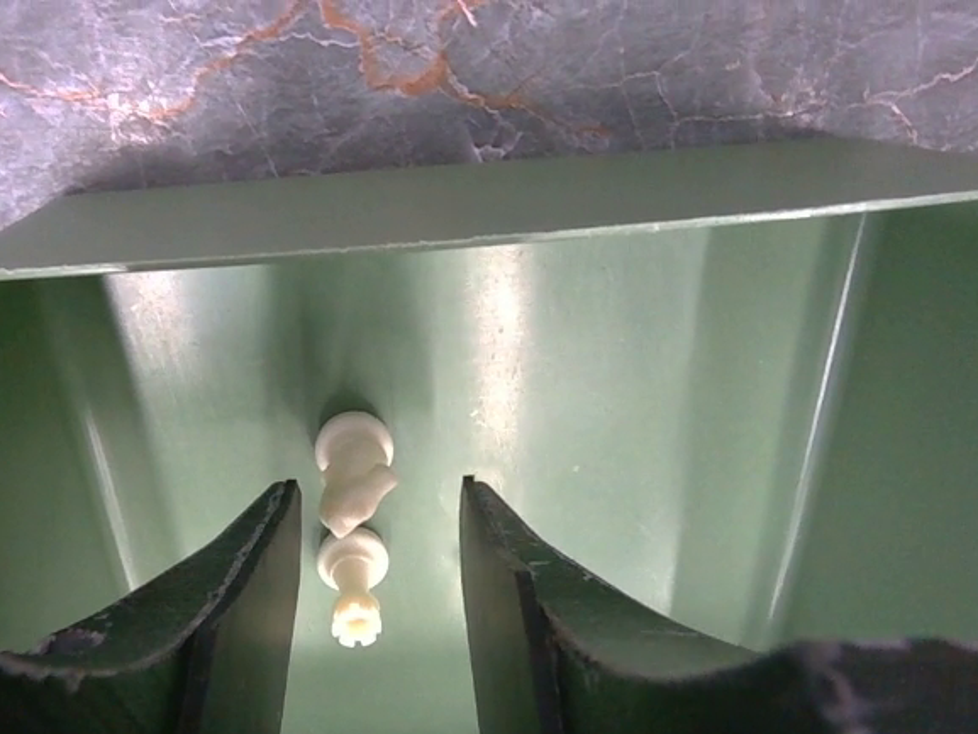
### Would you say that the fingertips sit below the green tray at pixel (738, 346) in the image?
yes

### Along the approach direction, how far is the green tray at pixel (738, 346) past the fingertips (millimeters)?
38 millimeters

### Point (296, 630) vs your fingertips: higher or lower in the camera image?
lower

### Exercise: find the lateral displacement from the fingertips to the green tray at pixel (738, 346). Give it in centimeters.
8.4 centimeters right

